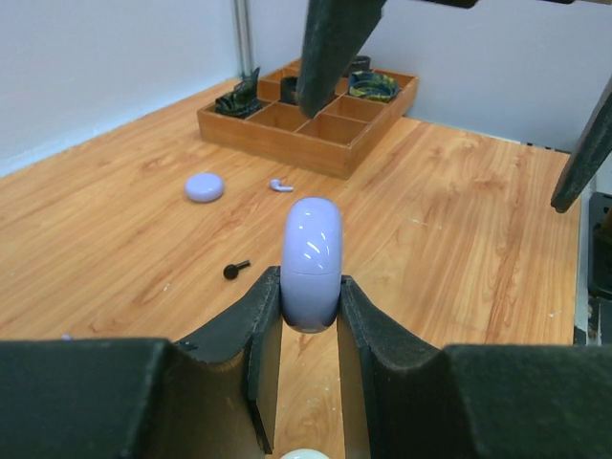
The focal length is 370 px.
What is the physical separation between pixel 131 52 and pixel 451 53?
22.77 inches

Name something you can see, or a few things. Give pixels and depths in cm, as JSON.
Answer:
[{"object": "lavender puck-like charging case", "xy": [311, 261], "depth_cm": 11.6}, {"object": "lavender earbud", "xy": [279, 186], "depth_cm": 49.6}, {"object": "black earbud", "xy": [236, 271], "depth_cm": 37.6}]

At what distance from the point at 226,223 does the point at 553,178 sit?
0.463 m

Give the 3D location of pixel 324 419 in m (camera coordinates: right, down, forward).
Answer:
(0.009, 0.136, 0.271)

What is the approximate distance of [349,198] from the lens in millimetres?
488

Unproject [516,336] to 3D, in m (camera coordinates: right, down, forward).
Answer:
(0.181, 0.091, 0.327)

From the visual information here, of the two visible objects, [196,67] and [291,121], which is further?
[196,67]

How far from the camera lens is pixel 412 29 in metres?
0.691

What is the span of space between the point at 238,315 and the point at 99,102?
0.688 metres

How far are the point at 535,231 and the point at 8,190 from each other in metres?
0.674

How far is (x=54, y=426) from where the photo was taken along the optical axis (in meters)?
0.029

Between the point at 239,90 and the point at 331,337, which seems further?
the point at 239,90

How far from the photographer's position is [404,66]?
0.735 meters

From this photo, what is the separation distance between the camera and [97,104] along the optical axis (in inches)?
24.97

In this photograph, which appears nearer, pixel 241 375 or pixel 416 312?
pixel 241 375

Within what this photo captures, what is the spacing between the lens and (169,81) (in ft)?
2.448

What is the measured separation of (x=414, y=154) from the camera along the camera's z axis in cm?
58.2

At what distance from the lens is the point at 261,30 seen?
2.778ft
